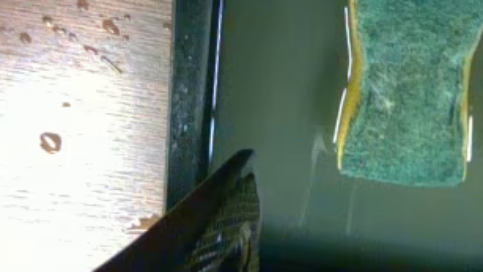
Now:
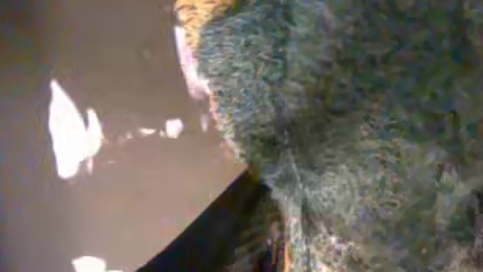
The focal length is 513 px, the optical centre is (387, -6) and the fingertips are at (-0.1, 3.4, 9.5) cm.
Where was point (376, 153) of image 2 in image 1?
[419, 35]
